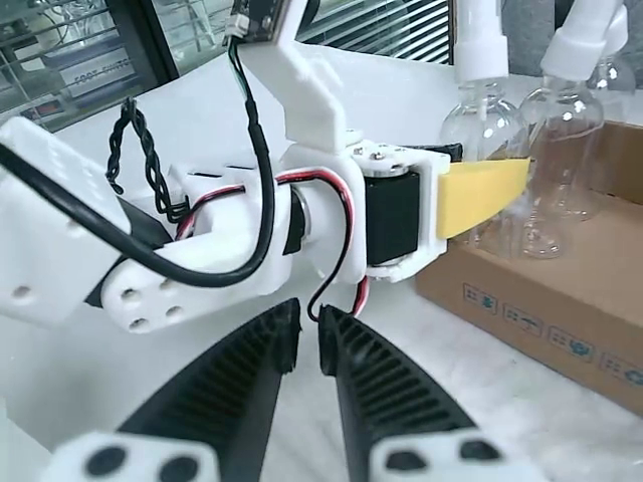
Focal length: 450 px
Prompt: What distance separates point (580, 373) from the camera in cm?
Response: 21.2

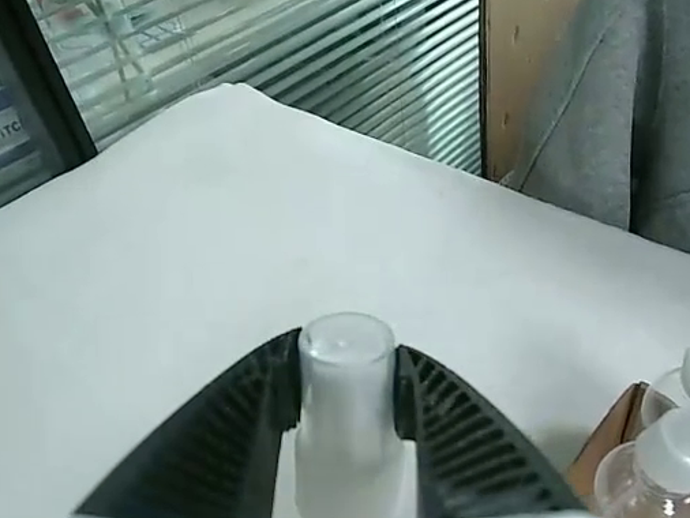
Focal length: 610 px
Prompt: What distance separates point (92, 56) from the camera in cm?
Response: 64.9

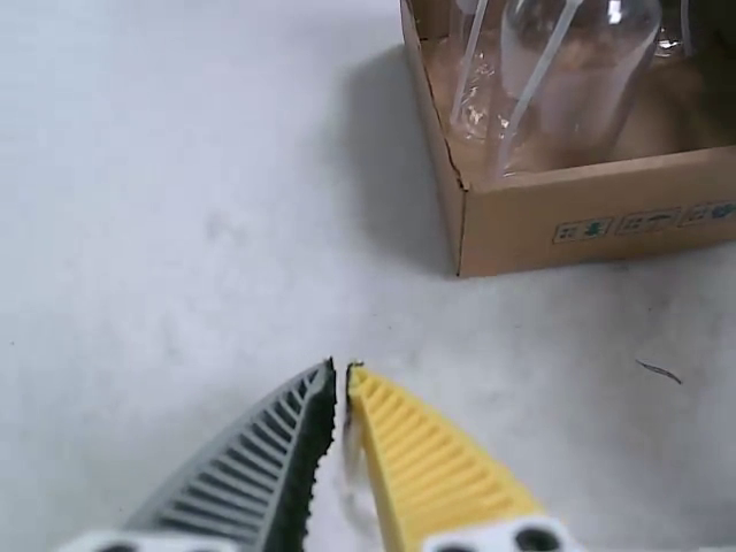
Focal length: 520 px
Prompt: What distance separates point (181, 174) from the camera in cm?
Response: 24.3

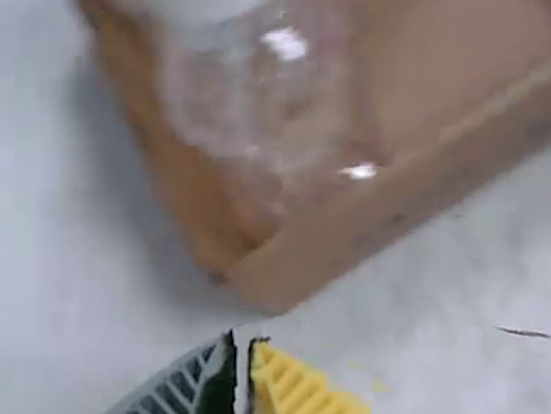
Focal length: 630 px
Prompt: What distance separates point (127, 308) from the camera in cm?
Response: 24.7

